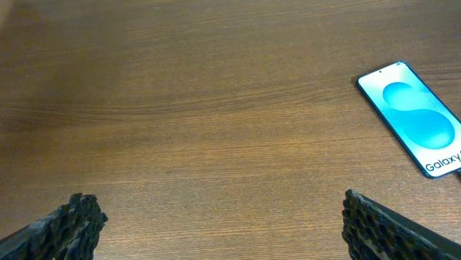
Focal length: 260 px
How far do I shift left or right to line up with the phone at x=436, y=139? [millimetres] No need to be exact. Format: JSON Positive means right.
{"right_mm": 264}

